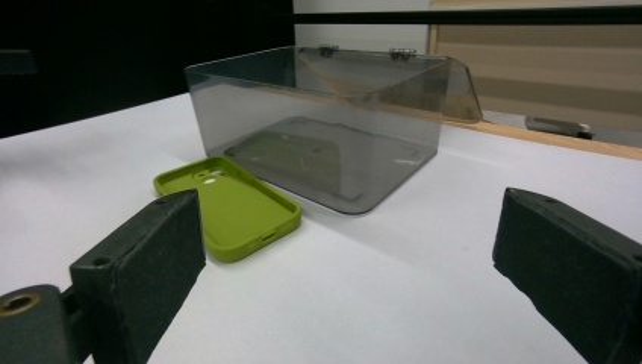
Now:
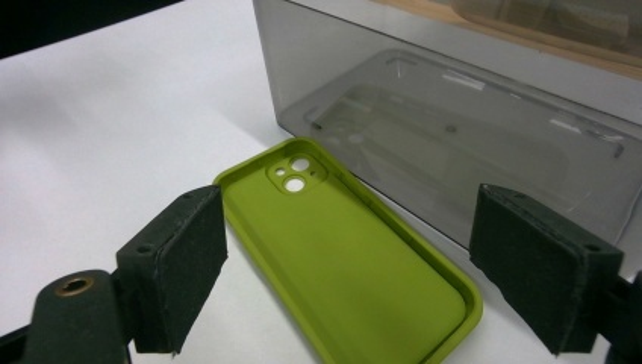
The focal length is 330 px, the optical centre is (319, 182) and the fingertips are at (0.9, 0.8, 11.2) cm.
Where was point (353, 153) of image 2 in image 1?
[251, 165]
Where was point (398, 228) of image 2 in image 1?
[267, 191]
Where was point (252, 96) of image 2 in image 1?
[194, 145]
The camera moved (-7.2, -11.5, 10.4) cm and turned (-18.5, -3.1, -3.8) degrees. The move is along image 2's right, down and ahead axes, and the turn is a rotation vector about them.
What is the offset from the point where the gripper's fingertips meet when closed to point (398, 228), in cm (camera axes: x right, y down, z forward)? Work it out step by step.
Same point in image 1: (267, 191)
Lens distortion: small
Without the rotation = (267, 191) rotated by (18.5, 3.1, 3.8) degrees = (286, 79)
Shift in y = 79 - 228 = -149 px
Pixels from centre = 79 - 182 = -103 px
Depth = (focal length × move down - pixels from centre × move ahead) / shift = (330 × (-11.5) - (-103) × 10.4) / (-149) = (-3795 - (-1071.2)) / (-149) = -2723.8 / (-149) = 18.3 cm
Right of the camera = (x - centre x) × depth / focal length = (398 - 319) × 18.3 / 330 = 4.4 cm
Down from the camera = (y - centre y) × depth / focal length = (228 - 182) × 18.3 / 330 = 2.6 cm
From the fingertips = (right, down, depth) - fingertips = (4.4, 2.6, 18.3) - (0.9, 0.8, 11.2) = (3.5, 1.8, 7.1) cm
Between the fingers? no
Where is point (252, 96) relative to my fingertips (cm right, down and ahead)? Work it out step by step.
Same point in image 1: (194, 145)
Lens distortion: small
Without the rotation = (194, 145) rotated by (18.5, 3.1, 3.8) degrees = (210, 22)
Shift in y = 22 - 96 = -74 px
Pixels from centre = 22 - 182 = -160 px
Depth = (focal length × move down - pixels from centre × move ahead) / shift = (330 × (-11.5) - (-160) × 10.4) / (-74) = (-3795 - (-1664)) / (-74) = -2131 / (-74) = 28.8 cm
Right of the camera = (x - centre x) × depth / focal length = (252 - 319) × 28.8 / 330 = -5.8 cm
Down from the camera = (y - centre y) × depth / focal length = (96 - 182) × 28.8 / 330 = -7.5 cm
From the fingertips = (right, down, depth) - fingertips = (-5.8, -7.5, 28.8) - (0.9, 0.8, 11.2) = (-6.7, -8.3, 17.6) cm
Between the fingers? no
